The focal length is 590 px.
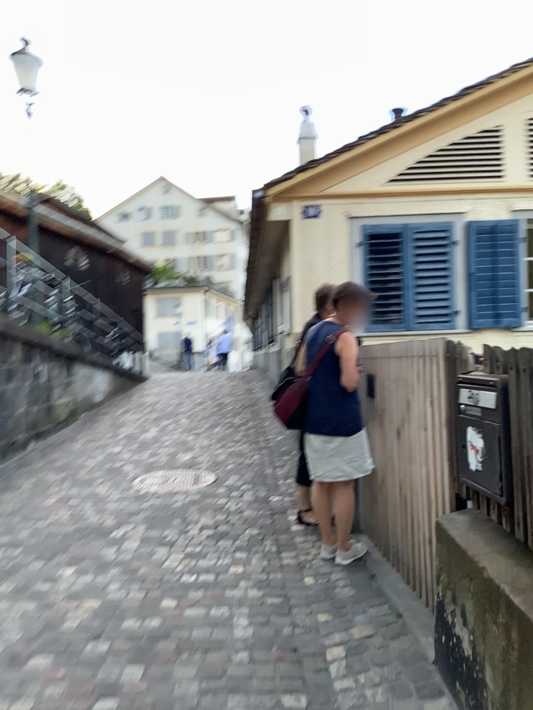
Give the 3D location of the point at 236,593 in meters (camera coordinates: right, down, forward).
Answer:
(-0.15, 1.24, 2.98)

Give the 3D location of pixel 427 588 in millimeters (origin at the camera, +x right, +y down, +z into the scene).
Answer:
(670, 996, 2447)

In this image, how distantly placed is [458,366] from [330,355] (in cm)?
130

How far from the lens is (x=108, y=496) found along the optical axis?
4535mm

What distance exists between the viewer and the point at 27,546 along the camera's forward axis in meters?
3.57

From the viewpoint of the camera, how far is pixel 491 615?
170 centimetres

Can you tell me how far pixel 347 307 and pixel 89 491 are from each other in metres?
2.62

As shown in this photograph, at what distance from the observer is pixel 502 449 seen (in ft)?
6.08

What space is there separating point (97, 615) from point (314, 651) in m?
1.02

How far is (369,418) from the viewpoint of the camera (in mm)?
3398

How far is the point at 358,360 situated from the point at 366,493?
0.89 m

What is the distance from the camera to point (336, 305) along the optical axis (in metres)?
3.44

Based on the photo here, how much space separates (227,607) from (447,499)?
1238 millimetres

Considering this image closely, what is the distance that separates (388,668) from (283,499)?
89.0 inches

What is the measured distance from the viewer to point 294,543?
3.62 metres

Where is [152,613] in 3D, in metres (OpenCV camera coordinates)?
(-0.53, 1.25, 2.78)

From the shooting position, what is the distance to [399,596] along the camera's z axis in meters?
2.79

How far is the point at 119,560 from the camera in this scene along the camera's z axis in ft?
11.1
